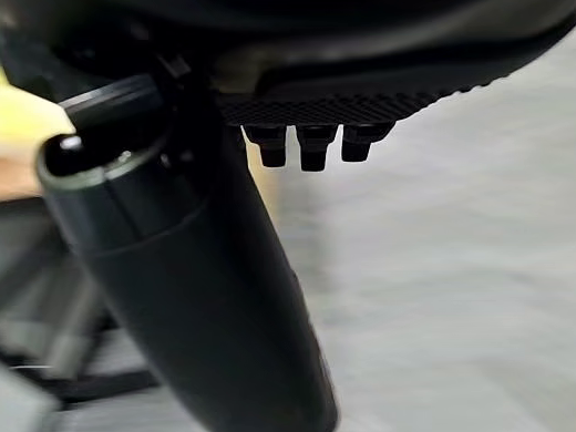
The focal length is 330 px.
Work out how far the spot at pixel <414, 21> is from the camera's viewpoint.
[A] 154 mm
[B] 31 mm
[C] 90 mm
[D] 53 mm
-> D
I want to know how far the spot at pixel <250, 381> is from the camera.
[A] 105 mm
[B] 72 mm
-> B
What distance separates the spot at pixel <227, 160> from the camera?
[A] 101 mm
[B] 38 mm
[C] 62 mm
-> C
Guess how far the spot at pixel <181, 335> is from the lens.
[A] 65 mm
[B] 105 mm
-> A
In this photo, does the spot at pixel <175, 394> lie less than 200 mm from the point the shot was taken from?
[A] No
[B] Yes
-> B
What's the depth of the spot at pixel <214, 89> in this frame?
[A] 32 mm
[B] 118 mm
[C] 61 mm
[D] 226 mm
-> C
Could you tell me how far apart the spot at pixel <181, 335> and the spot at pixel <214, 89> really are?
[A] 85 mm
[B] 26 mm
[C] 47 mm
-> C
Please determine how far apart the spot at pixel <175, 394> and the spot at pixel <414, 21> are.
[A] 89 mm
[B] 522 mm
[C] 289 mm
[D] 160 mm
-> A
